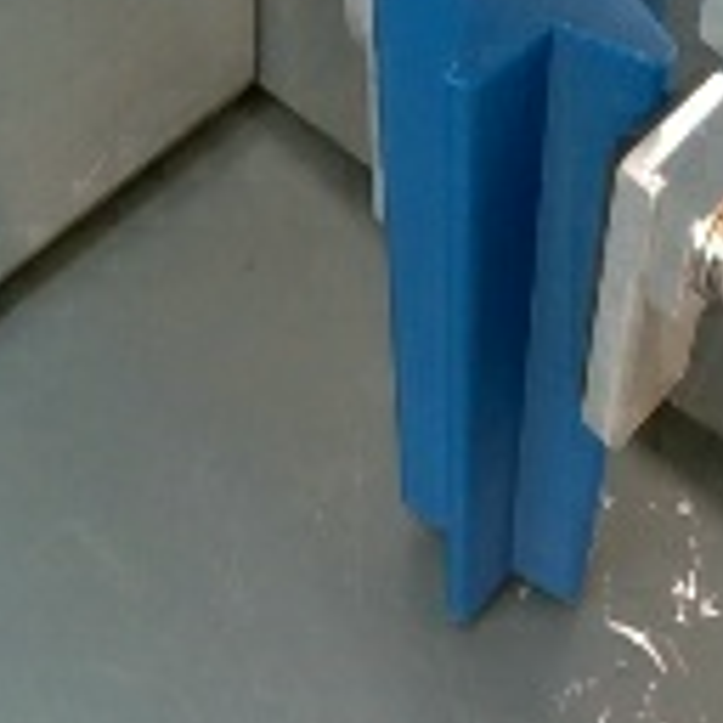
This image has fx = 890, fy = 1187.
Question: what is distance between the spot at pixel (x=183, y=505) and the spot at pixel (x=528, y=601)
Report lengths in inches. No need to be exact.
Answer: 3 inches

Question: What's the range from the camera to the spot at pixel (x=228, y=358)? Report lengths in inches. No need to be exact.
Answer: 9 inches

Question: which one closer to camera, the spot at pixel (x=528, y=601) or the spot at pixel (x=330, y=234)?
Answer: The spot at pixel (x=528, y=601)

